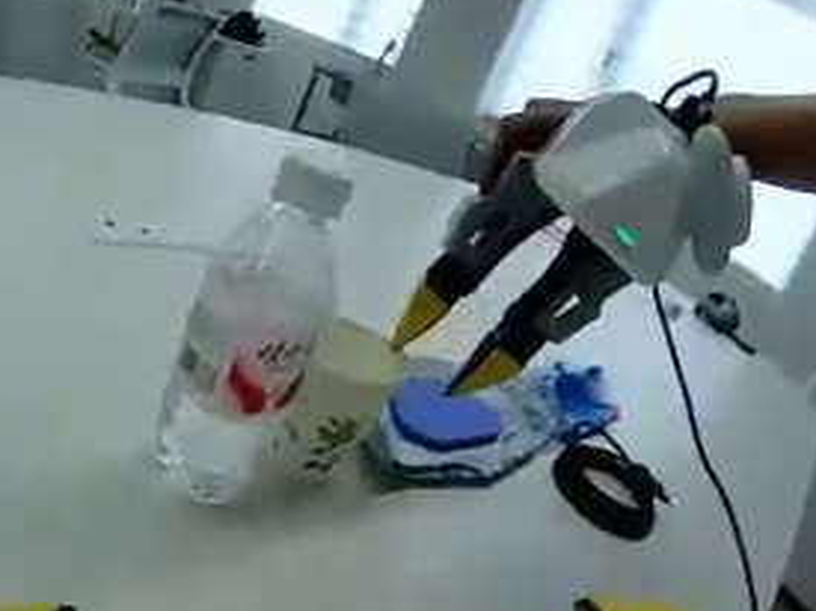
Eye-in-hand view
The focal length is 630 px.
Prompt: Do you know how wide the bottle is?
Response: about 5 cm

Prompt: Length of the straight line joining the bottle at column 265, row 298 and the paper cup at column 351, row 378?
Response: about 8 cm

